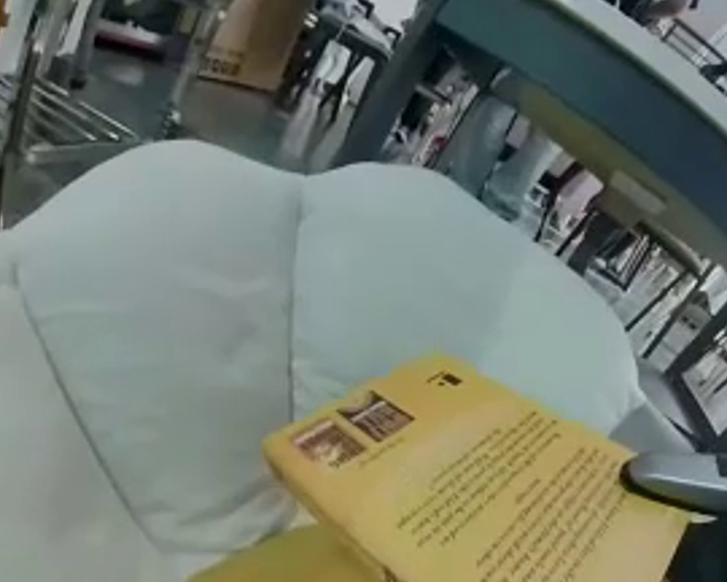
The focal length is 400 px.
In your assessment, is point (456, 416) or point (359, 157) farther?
point (359, 157)

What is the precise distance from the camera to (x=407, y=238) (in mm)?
429

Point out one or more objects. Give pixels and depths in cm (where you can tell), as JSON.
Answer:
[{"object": "white armchair", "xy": [49, 402]}, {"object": "book", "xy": [494, 513], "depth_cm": 18.6}]

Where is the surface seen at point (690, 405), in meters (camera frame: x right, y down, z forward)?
(0.573, 0.185, 0.546)

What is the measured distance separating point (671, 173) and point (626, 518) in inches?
15.17

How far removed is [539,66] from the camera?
410 millimetres

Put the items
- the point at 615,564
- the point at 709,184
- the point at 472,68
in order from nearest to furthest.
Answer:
1. the point at 615,564
2. the point at 709,184
3. the point at 472,68

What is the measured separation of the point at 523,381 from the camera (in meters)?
0.412

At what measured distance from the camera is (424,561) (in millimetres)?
168

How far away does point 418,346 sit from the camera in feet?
1.344

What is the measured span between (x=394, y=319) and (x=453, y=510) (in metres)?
0.234

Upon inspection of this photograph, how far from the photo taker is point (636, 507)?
16.4cm

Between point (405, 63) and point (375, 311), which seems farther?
point (405, 63)

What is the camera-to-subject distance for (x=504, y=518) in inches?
7.11

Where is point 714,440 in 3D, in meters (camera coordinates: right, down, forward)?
(0.507, 0.205, 0.417)

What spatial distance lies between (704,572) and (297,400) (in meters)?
0.364

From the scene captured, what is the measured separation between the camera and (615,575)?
132mm

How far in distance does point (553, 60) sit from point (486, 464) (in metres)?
0.418
